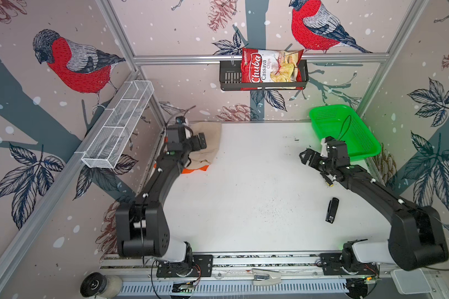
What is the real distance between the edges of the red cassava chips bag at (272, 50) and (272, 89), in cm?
16.4
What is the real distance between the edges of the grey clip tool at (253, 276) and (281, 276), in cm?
9.8
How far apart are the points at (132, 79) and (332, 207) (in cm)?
106.1
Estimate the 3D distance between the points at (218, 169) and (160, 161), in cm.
44.0
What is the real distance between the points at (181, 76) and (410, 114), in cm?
105.1
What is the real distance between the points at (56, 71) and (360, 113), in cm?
136.8
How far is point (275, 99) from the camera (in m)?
1.176
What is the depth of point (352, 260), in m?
0.662
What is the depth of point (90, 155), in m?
0.665
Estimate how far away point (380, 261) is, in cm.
53.9
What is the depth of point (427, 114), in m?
0.753
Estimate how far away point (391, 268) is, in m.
0.748
